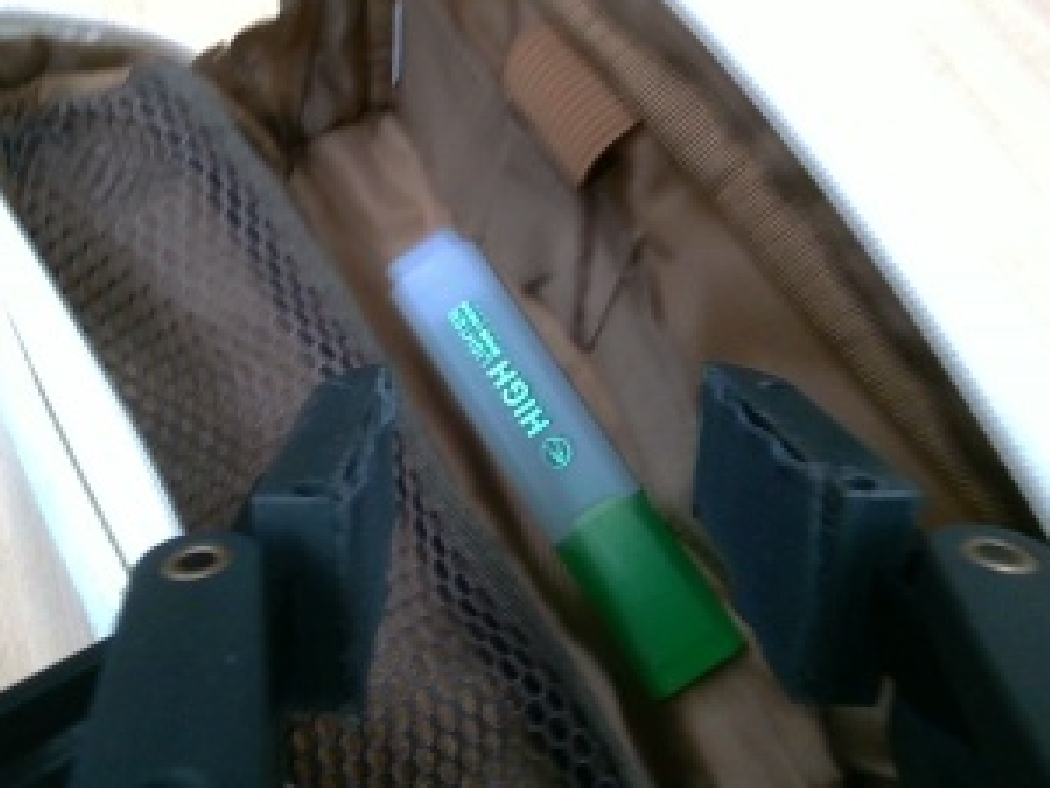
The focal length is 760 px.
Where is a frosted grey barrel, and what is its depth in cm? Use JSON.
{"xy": [547, 488], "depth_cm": 17.3}
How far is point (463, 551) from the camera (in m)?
0.134
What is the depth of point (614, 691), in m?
0.167
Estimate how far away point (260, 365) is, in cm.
13.7
